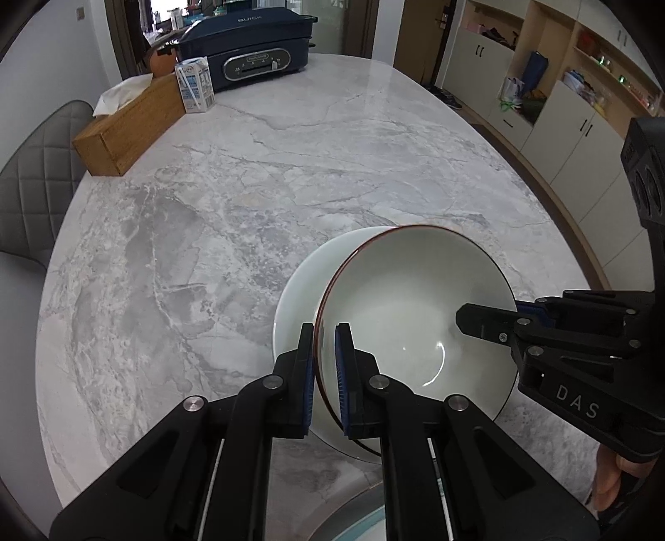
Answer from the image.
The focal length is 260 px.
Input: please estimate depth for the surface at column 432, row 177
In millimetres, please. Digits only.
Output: 307
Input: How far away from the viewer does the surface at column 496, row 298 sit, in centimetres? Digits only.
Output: 14.0
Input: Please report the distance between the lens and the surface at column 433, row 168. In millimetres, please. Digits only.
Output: 318
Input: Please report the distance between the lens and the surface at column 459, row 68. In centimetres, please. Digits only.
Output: 197.4
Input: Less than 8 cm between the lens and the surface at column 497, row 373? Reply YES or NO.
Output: NO
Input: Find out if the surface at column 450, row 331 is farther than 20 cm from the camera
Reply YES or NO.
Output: NO
